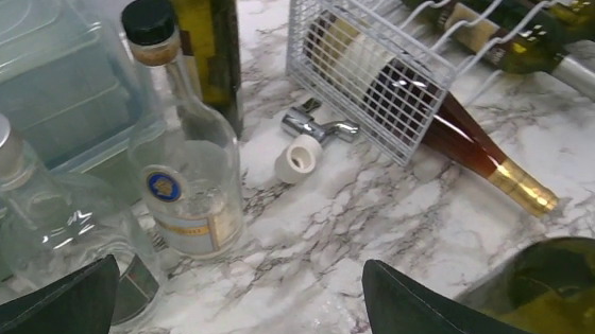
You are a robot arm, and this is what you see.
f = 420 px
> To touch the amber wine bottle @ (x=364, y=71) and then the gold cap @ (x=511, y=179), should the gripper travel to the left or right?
right
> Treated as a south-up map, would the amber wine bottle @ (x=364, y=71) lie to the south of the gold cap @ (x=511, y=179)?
yes
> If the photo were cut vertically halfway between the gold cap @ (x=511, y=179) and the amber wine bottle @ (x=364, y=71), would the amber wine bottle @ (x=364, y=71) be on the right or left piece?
left
